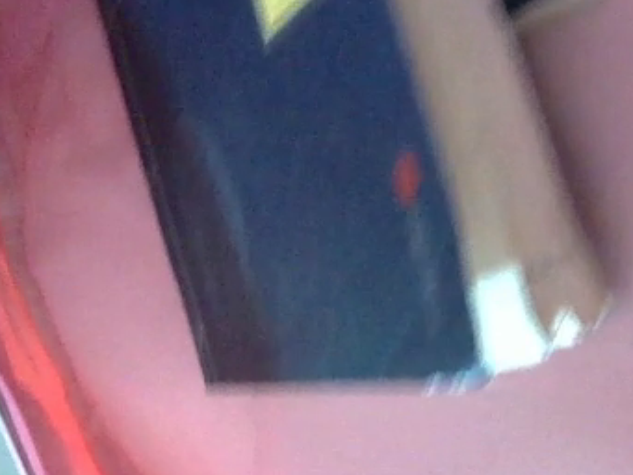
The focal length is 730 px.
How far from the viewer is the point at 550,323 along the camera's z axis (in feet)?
0.410

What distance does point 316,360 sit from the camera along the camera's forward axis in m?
0.169

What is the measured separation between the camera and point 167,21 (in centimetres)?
19.2

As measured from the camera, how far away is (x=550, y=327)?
125mm

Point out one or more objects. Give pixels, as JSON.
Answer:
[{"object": "book", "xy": [279, 104]}]

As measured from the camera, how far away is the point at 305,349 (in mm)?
172

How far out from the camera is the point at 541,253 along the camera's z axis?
12.5cm
